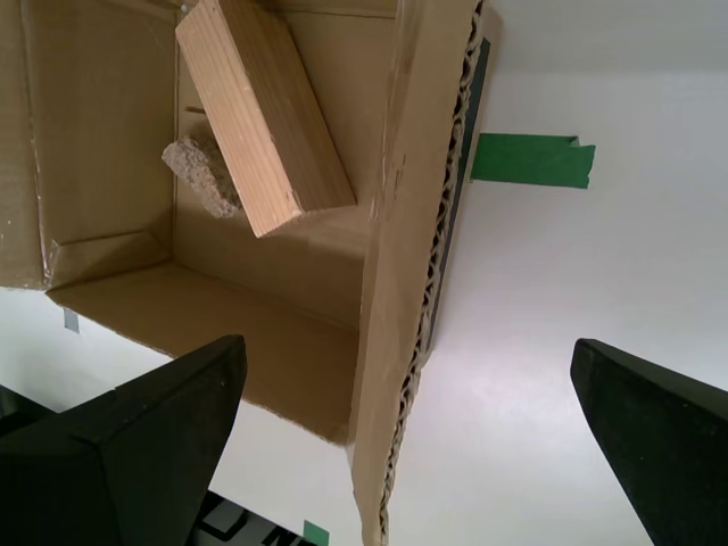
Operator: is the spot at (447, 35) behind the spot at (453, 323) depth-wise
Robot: no
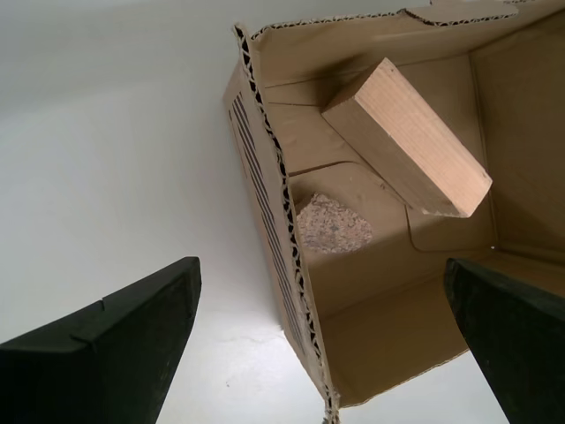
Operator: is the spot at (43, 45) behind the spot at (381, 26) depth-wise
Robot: yes
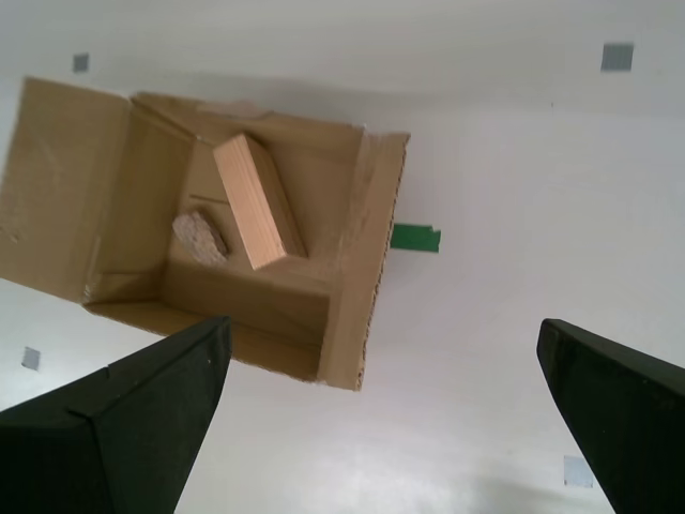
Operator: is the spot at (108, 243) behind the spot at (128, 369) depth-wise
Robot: yes
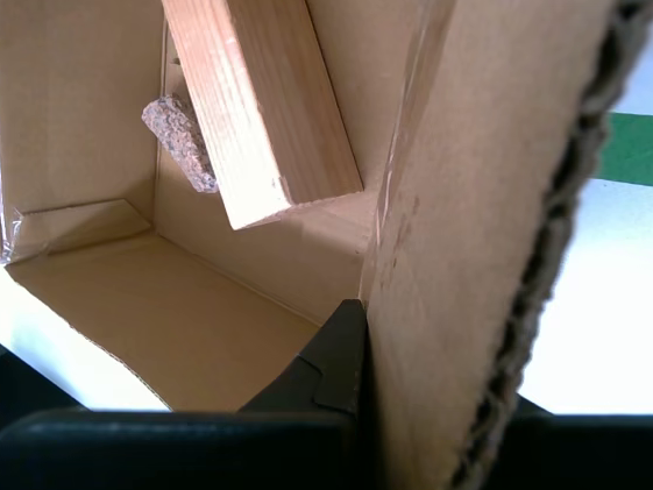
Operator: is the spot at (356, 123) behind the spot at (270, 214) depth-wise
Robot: yes
